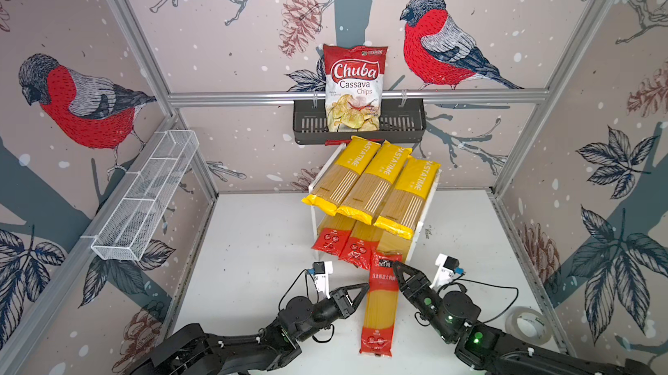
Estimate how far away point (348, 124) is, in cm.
88.6
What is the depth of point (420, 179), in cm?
76.6
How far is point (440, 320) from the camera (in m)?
0.609
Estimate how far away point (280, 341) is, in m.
0.644
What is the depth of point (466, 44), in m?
0.867
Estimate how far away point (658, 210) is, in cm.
61.9
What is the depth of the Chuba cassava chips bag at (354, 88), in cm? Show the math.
True size ~ 24.4 cm
Opposite edges: (353, 132), (355, 45)
Apparent size = sqrt((355 - 353)**2 + (132 - 45)**2) = 87 px
Focal length ~ 300 px
Depth = focal length * true size / apparent size = 300 * 24.4 / 87 = 84.1 cm
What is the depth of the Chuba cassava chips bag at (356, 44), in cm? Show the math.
True size ~ 18.6 cm
Opposite edges: (323, 43), (388, 46)
Apparent size = sqrt((388 - 323)**2 + (46 - 43)**2) = 65 px
Depth = focal length * true size / apparent size = 300 * 18.6 / 65 = 85.8 cm
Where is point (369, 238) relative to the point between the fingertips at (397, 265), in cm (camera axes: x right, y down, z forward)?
-6.2, -6.0, 10.3
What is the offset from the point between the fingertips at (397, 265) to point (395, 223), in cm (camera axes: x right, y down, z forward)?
-2.2, -10.9, -8.6
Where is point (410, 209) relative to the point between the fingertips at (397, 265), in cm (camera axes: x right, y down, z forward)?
1.8, -14.1, -5.9
